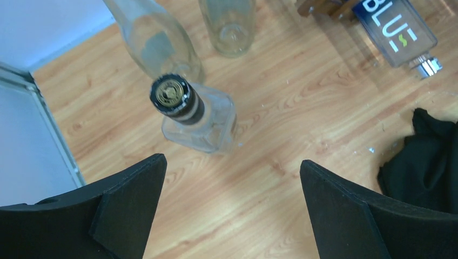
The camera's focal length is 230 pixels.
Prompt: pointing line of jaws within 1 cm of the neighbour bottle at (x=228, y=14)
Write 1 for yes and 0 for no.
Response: 0

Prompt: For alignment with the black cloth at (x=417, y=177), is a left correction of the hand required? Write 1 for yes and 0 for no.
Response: 0

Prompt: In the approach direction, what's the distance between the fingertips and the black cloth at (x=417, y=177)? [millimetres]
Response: Around 99 mm forward.

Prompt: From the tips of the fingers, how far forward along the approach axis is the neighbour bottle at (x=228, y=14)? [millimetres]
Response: 256 mm along the approach axis.

